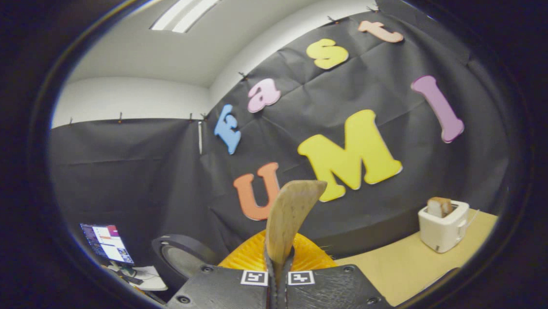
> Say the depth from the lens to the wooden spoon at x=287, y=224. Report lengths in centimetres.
9.1 cm from the camera.
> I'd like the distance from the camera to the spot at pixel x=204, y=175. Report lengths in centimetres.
Around 120.1 cm.
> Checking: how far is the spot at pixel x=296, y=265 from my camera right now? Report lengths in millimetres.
I'd estimate 75 mm.
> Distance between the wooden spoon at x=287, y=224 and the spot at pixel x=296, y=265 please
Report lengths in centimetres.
Close to 3.2 cm.
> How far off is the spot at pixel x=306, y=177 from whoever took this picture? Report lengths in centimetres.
That's 70.4 cm.
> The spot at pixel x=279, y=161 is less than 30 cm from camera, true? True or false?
False
